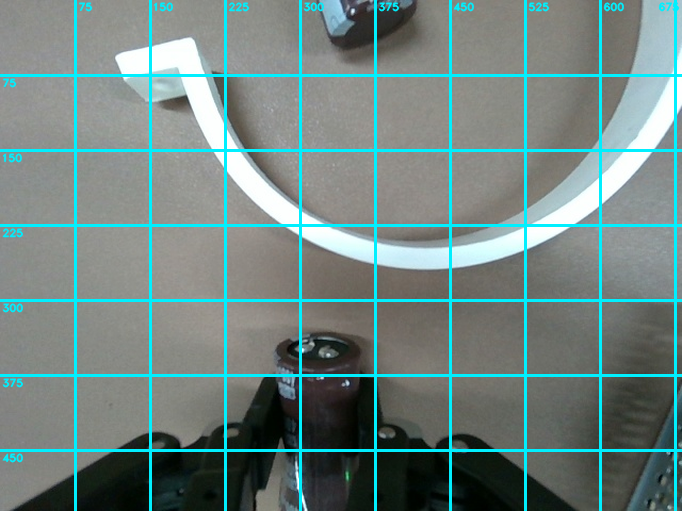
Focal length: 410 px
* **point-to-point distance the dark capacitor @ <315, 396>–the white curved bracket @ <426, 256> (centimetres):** 5.6
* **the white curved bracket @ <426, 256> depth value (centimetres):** 13.1
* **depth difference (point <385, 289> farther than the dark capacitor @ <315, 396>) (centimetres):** 2.8
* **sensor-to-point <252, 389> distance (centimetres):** 16.3
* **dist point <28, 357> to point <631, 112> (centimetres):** 24.1
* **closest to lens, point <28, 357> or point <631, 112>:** point <631, 112>
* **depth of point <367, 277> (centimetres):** 15.6
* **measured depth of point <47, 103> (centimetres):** 15.3
